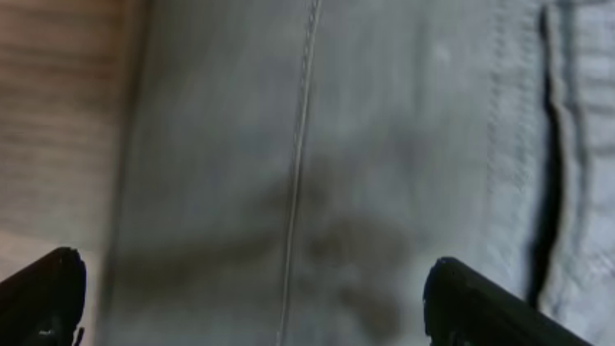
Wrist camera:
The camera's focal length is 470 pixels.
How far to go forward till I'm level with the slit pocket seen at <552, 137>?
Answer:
0.056 m in the pointing direction.
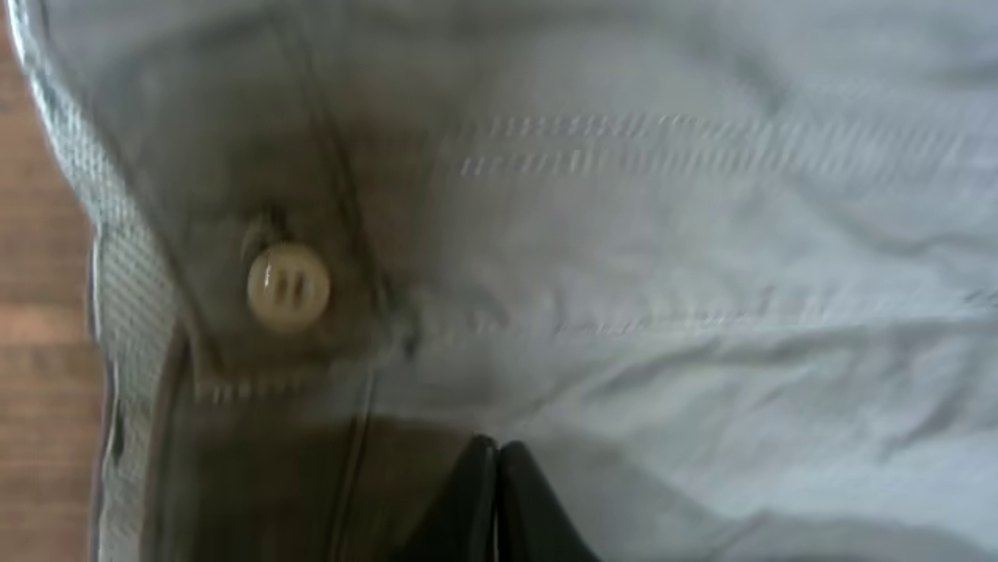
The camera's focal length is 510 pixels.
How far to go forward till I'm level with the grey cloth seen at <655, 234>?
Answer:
0.038 m in the pointing direction.
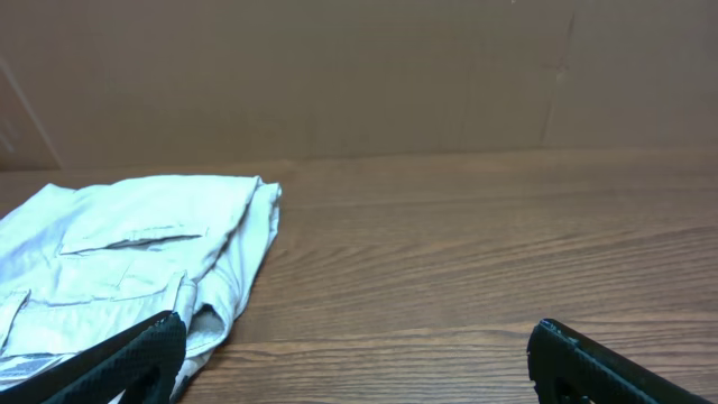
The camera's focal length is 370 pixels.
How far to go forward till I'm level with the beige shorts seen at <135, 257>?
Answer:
0.199 m in the pointing direction.
